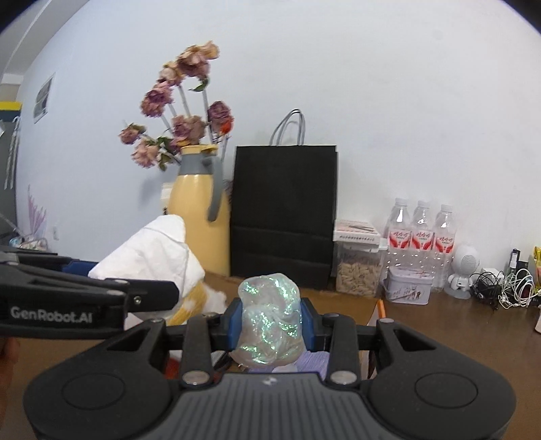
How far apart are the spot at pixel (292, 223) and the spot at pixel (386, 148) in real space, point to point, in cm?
31.7 centimeters
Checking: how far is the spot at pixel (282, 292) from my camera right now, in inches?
5.4 inches
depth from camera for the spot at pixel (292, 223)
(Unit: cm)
57.1 centimeters
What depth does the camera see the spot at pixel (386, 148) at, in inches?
22.3 inches
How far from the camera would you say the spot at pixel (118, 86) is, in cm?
80.1 centimeters
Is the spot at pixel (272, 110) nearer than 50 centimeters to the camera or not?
No
